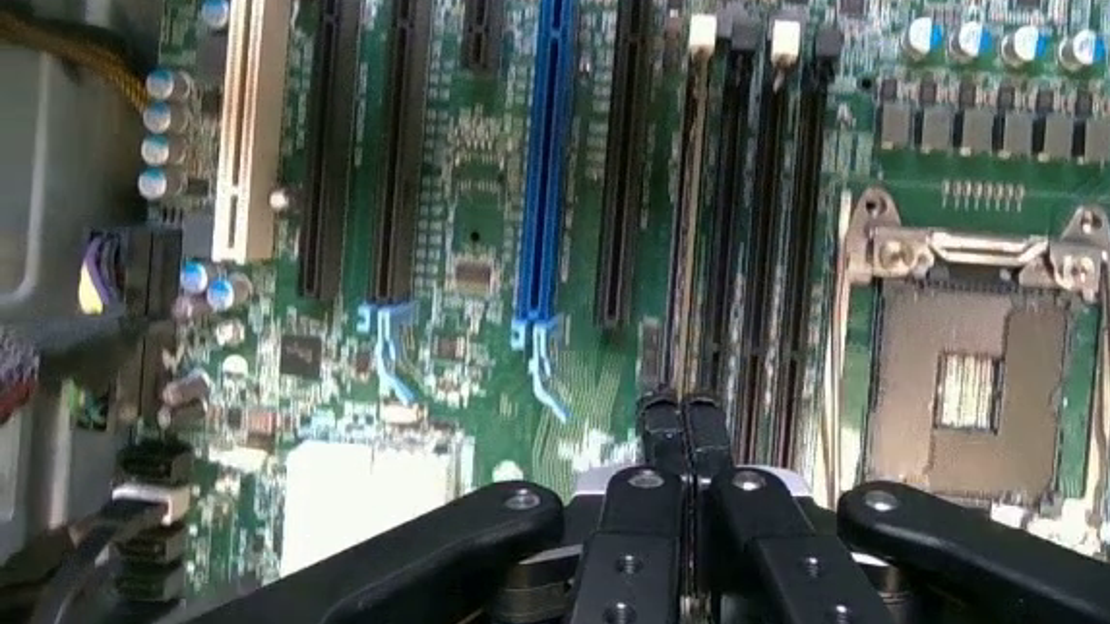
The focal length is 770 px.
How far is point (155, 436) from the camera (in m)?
0.216
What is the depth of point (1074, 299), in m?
0.197
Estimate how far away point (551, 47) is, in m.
0.201
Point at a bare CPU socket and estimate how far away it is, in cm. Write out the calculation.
Pixel: (969, 371)
Opposite edges: (876, 382), (1057, 400)
Apparent span = √((1057 - 876)² + (400 - 382)²) = 182 px
Real span ≈ 4.8 cm
Distance = focal length × real span / apparent span = 770 × 4.8 / 182 = 20.3 cm
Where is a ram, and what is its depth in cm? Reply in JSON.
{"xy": [694, 216], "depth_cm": 20.4}
